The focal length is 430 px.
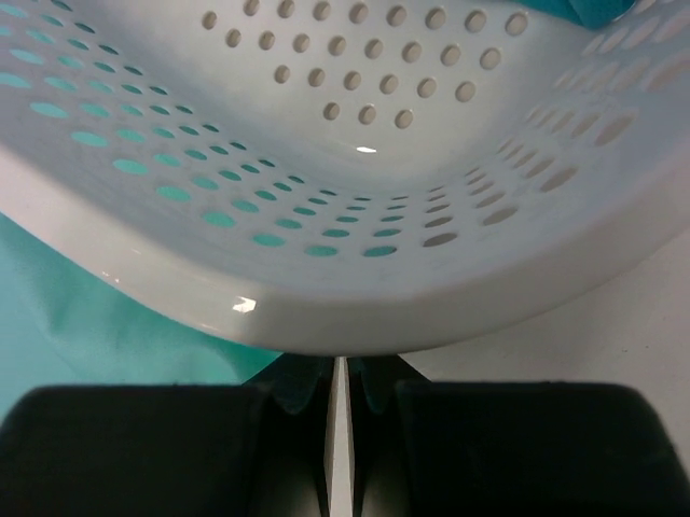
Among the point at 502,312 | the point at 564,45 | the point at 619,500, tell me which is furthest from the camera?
the point at 564,45

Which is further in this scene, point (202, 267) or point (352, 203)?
point (352, 203)

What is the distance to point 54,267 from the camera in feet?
0.552

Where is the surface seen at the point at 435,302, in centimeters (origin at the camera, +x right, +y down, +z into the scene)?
(1.5, 0.7, 6.7)

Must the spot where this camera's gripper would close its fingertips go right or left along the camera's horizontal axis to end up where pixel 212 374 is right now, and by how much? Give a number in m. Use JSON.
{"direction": "left", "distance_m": 0.048}

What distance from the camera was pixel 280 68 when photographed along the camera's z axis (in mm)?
144

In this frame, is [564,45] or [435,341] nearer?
[435,341]

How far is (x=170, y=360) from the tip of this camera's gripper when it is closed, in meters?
0.071

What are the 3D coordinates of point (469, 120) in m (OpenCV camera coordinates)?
(0.041, -0.044, 0.135)

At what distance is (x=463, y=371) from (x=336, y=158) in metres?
0.087

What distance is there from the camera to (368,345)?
0.071m

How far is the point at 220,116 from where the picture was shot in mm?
151

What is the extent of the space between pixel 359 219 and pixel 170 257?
7.1cm

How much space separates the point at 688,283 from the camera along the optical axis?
13.2 cm

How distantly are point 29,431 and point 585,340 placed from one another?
153mm

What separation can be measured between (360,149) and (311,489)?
10.6 cm

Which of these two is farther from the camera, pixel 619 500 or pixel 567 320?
pixel 567 320

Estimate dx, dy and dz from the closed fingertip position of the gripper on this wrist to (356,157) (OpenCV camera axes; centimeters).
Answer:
(0.8, -5.3, -0.5)

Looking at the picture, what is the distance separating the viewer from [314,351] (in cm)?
7.3

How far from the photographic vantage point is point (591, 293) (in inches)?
5.45

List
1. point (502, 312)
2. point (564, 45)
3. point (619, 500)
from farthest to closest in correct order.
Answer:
point (564, 45)
point (502, 312)
point (619, 500)

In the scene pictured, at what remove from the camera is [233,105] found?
0.150 metres

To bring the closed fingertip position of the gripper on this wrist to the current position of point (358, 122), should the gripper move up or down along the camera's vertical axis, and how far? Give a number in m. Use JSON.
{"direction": "up", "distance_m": 0.064}

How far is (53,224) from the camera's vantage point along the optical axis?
7.4cm

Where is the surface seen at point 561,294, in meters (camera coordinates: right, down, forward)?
(0.033, 0.006, 0.064)

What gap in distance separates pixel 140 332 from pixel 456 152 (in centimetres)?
13.6

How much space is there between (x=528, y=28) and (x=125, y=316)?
174 millimetres
